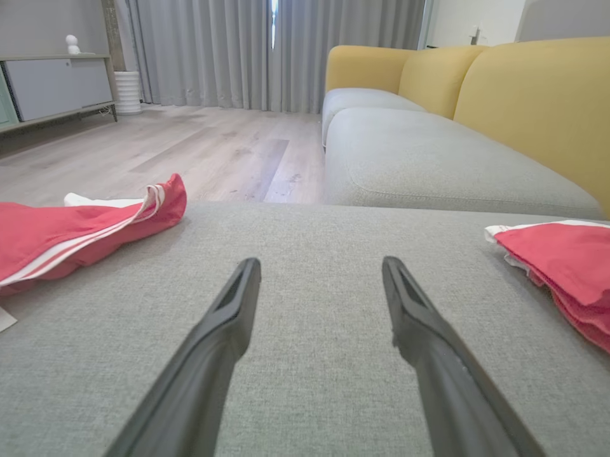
Q: Estimate the camera's range to pixel (135, 317). Measure in cm. Round it.
A: ~22 cm.
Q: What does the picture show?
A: A two-pronged gripper is over a soft fabric seat with red and white cloth items on both sides, in a living room with a sofa and curtains.
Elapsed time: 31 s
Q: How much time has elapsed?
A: 31 seconds.
Q: What is the depth value of the garment seen at (605, 286) in cm? Round it.
A: ~19 cm.
Q: Give the 3D distance separating the garment seen at (605, 286) and pixel (135, 317). Measure in cm. Round it.
A: ~32 cm.
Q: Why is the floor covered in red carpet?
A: It isn't; the floor has pale wood-look planks.
Q: Relative to the camera, is pixel (438, 284) farther off than pixel (93, 169)? Write 1 for yes and 0 for no.
A: 0
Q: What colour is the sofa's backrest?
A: The sofa's backrest is yellow.
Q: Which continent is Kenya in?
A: Kenya is in Africa.
